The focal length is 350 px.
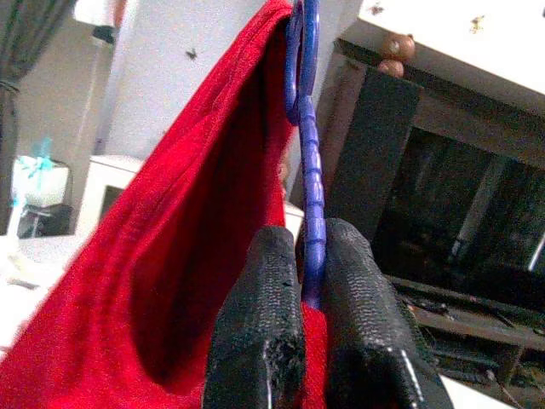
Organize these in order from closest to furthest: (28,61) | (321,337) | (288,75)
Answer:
(321,337)
(288,75)
(28,61)

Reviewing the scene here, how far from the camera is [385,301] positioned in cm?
6.2

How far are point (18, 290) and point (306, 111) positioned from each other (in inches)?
20.28

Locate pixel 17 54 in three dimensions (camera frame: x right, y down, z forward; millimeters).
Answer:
(-874, -510, 1191)

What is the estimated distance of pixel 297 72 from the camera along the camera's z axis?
13.2cm

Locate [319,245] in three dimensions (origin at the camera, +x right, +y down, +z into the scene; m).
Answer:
(0.012, 0.010, 0.082)

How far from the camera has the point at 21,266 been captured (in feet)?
1.777

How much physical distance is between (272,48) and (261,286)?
11.0 centimetres

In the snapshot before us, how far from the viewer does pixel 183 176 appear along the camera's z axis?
0.418 ft

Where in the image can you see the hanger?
(308, 163)

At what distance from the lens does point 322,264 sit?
80 millimetres

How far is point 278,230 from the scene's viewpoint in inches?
3.36

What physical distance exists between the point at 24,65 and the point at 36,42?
9.1cm

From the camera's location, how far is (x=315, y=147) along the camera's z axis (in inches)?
4.26

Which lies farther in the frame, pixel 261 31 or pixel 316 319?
pixel 261 31

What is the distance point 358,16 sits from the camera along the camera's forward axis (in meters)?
1.222

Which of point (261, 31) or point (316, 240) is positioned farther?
point (261, 31)

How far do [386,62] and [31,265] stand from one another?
1.212 m
